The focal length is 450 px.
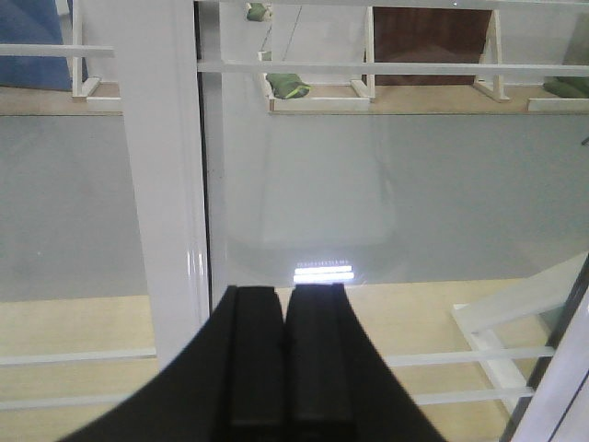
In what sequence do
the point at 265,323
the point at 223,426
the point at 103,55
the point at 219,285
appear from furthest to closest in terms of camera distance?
the point at 219,285 → the point at 103,55 → the point at 265,323 → the point at 223,426

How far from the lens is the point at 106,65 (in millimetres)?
459

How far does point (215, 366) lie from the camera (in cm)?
8.3

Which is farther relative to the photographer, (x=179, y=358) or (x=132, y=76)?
(x=132, y=76)

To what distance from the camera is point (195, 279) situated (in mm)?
603

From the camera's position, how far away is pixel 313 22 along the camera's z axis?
0.45m

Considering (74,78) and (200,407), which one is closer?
(200,407)

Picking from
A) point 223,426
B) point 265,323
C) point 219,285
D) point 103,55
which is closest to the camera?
point 223,426

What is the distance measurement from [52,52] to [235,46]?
180mm

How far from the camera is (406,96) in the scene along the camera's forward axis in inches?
19.83

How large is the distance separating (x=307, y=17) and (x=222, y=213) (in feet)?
0.82

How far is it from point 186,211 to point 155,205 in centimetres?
3.6

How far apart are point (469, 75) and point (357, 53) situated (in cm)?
12.9

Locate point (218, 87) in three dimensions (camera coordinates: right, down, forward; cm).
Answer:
(-6.8, -11.8, 46.9)

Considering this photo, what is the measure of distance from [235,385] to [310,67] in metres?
0.43

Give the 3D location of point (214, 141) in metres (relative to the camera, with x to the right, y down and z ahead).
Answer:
(-0.077, -0.067, 0.506)

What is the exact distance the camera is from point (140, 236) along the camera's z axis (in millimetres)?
557

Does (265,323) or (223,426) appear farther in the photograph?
(265,323)

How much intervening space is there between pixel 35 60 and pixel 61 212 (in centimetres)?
18.4

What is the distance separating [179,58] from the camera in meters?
0.45

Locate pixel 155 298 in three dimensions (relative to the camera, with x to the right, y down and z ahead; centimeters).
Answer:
(-17.3, 13.0, 61.4)

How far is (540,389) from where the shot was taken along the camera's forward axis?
82.1 centimetres

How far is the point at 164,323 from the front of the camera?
0.64m
